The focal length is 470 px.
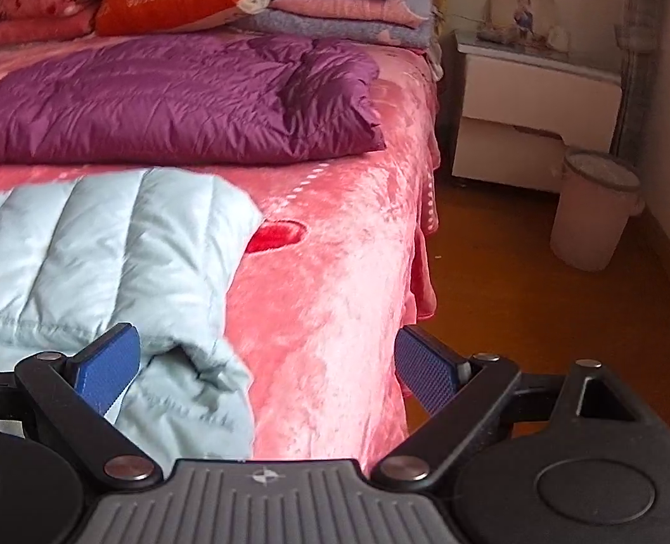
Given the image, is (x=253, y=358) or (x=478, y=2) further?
(x=478, y=2)

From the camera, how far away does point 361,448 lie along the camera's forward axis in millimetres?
280

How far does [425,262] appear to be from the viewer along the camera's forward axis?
590 millimetres

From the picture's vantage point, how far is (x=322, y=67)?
49.1 centimetres

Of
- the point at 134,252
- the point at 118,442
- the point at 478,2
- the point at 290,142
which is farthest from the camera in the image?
the point at 478,2

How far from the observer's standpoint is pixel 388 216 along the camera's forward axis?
441 millimetres

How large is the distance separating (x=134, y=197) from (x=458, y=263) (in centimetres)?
93.5

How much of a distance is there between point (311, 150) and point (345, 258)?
14.3 cm

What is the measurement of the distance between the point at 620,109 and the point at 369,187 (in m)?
1.250

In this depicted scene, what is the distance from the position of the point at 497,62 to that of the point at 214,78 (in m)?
0.951

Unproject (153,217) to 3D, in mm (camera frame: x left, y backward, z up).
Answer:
(101, -247, 29)

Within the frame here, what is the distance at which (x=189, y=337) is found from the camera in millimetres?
197

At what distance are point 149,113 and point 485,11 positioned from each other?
4.686 ft

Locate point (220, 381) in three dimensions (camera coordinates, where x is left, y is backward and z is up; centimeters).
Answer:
(4.9, -19.7, -4.9)

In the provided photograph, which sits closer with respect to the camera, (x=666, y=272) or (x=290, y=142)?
(x=290, y=142)

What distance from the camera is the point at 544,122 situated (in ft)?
3.892

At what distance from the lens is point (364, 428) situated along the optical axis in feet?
0.945

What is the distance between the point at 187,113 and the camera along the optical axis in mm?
409

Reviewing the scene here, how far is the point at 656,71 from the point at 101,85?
60.55 inches

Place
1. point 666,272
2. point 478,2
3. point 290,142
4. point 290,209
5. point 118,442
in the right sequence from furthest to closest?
point 478,2, point 666,272, point 290,142, point 290,209, point 118,442

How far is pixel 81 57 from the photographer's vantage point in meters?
0.520

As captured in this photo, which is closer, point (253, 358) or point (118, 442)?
point (118, 442)

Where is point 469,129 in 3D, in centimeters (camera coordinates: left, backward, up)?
(-39.3, -126.9, 39.7)
